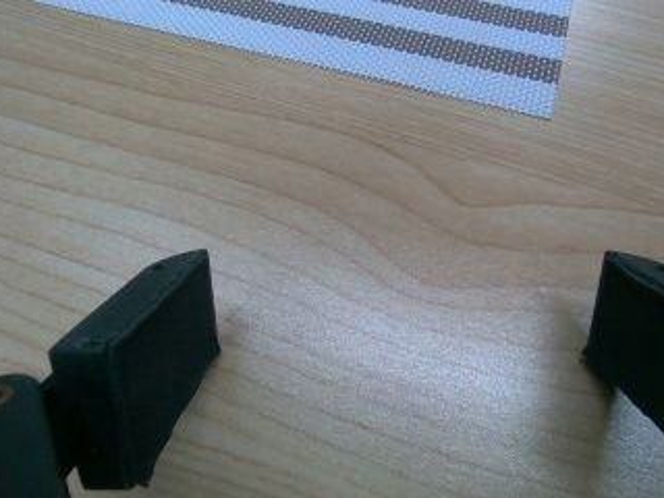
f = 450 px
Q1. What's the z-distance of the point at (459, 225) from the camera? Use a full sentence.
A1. The distance between the lens and the point at (459, 225) is 11.4 cm.

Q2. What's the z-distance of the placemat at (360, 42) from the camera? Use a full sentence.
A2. The distance between the lens and the placemat at (360, 42) is 14.7 cm.

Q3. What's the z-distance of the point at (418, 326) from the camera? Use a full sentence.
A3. The distance between the lens and the point at (418, 326) is 10.4 cm.

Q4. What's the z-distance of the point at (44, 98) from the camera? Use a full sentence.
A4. The distance between the lens and the point at (44, 98) is 14.3 cm.

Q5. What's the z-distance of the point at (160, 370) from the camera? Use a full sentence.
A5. The distance between the lens and the point at (160, 370) is 7.1 cm.

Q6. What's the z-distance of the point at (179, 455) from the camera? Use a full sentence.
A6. The distance between the lens and the point at (179, 455) is 9.6 cm.

